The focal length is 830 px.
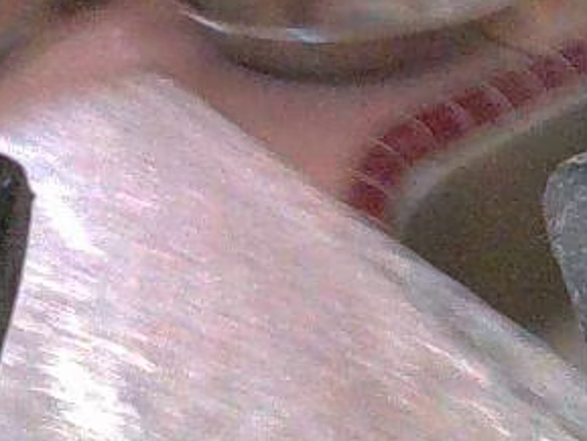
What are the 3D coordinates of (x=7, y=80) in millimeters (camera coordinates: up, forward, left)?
(65, 367, 134)

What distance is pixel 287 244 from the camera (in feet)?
0.752

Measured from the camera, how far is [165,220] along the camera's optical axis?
0.243 metres

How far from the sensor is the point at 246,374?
0.192 metres

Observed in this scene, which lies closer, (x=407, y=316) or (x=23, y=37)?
(x=407, y=316)

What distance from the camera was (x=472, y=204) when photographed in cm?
31.9

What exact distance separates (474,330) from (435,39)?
0.151 metres

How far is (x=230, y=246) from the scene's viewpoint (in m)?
0.231

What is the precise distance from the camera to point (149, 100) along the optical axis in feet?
1.011

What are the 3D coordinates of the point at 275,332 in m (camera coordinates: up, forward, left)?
(-0.027, 0.203, 0.005)

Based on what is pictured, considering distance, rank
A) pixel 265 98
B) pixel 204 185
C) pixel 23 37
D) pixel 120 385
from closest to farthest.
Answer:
1. pixel 120 385
2. pixel 204 185
3. pixel 265 98
4. pixel 23 37

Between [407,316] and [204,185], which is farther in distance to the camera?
[204,185]

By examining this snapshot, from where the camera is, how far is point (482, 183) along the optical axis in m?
0.319

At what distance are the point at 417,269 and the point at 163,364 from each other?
71 millimetres

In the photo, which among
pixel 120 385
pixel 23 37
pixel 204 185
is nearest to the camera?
pixel 120 385

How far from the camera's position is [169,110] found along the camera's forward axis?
30.1 centimetres

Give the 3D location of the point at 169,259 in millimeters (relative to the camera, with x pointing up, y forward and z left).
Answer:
(-11, 228, 35)

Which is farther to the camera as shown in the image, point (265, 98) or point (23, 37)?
point (23, 37)

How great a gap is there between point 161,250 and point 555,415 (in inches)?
4.41

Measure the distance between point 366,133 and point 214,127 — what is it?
5.6 cm

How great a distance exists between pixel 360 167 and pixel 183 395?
12.3 centimetres

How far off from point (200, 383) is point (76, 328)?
0.040 metres

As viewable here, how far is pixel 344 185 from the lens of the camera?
27.8 centimetres
